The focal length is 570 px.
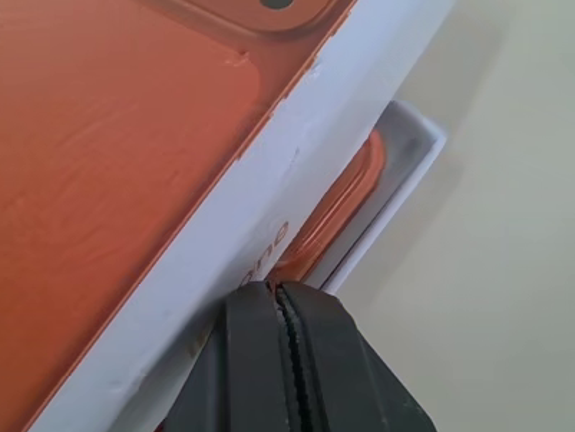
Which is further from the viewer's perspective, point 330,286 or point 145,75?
point 330,286

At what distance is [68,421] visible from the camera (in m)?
0.070

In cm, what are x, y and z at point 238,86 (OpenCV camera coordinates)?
(-0.8, -2.1, 9.3)

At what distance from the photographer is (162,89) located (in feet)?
0.305

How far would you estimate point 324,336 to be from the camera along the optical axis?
73 millimetres

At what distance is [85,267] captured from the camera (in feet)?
0.260

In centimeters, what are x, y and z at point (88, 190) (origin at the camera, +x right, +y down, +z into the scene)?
(-3.1, -0.4, 8.5)

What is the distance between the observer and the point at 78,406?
71 mm

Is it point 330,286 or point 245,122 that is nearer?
point 245,122

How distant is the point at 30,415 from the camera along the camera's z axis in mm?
69

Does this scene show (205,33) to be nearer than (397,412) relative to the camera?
No

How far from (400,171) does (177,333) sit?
0.273 feet

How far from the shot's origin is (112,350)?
0.075m

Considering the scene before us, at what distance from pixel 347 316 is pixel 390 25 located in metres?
0.051

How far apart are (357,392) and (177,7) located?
7.2 centimetres

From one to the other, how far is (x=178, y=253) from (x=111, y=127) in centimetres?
2.5

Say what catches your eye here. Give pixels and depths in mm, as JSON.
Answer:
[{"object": "phone", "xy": [347, 201], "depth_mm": 131}]

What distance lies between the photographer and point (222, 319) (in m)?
0.080
